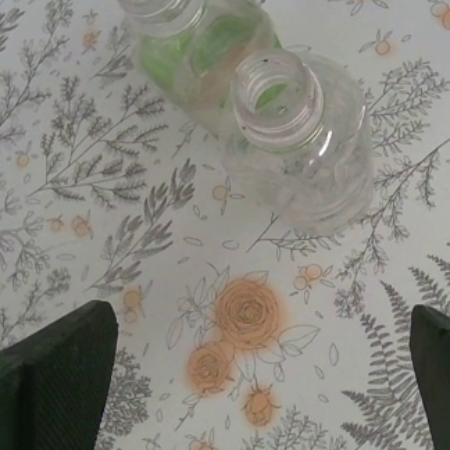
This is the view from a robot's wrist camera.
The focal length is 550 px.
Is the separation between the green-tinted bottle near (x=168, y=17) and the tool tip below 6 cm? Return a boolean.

false

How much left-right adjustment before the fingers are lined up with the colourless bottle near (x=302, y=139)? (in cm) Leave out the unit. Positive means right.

1.4

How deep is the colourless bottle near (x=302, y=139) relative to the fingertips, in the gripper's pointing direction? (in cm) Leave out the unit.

6.8

